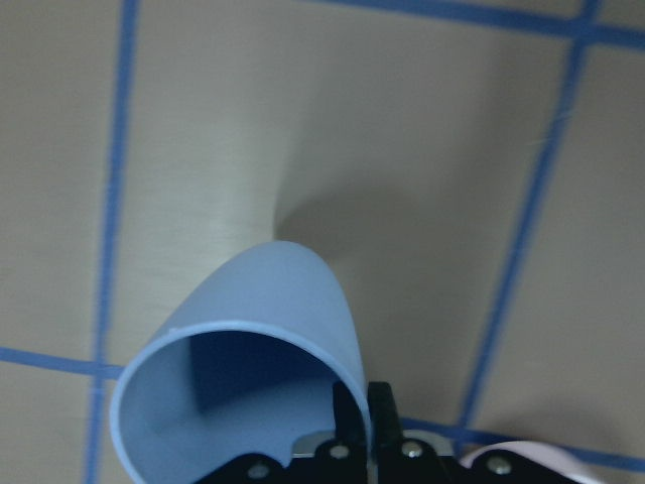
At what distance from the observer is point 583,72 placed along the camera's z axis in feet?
0.83

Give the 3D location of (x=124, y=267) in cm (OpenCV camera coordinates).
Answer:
(-12.6, 1.5, 29.4)

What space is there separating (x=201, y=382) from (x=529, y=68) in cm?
23.2

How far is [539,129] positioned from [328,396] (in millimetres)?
188

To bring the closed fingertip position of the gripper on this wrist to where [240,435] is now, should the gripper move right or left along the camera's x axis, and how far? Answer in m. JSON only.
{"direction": "left", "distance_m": 0.045}

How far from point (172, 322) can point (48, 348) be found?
22.6 cm

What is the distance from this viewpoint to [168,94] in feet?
0.88

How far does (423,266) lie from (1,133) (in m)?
0.27

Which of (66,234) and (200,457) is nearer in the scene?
(200,457)

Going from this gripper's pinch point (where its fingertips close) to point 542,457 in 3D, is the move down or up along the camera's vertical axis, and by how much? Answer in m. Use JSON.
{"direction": "down", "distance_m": 0.077}

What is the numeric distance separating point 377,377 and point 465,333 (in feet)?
0.20

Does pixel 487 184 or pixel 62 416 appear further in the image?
pixel 62 416

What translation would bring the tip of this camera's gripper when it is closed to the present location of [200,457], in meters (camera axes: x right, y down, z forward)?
(-0.056, 0.017, 0.003)

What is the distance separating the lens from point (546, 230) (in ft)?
0.90

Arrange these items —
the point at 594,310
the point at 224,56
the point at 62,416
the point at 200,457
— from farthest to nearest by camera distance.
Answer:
1. the point at 62,416
2. the point at 594,310
3. the point at 224,56
4. the point at 200,457

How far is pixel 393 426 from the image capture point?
0.13 m

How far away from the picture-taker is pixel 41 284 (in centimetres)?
30.0

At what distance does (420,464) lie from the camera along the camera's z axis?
108 mm

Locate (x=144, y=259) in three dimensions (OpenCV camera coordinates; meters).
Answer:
(-0.113, 0.010, 0.292)

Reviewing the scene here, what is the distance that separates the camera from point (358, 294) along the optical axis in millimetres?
289

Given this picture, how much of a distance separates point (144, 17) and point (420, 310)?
0.765 ft

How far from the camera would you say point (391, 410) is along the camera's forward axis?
0.14 metres

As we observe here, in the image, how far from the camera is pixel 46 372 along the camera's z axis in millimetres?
314

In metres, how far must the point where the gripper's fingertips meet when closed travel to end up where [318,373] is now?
0.05

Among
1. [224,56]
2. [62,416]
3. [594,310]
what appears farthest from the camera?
[62,416]

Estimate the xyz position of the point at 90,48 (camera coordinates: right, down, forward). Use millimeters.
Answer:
(-134, -111, 266)

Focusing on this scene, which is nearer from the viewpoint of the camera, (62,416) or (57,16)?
(57,16)
